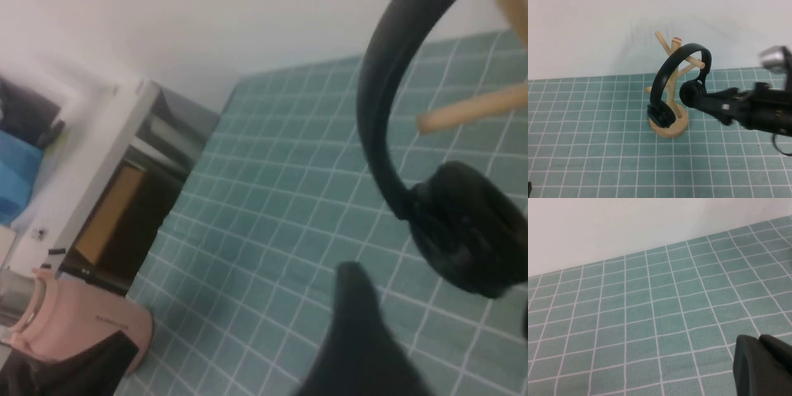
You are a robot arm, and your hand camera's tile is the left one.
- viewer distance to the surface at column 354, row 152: 63cm
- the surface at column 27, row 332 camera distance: 60cm
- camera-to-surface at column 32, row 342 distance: 61cm
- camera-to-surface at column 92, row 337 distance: 65cm
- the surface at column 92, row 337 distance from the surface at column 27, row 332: 8cm
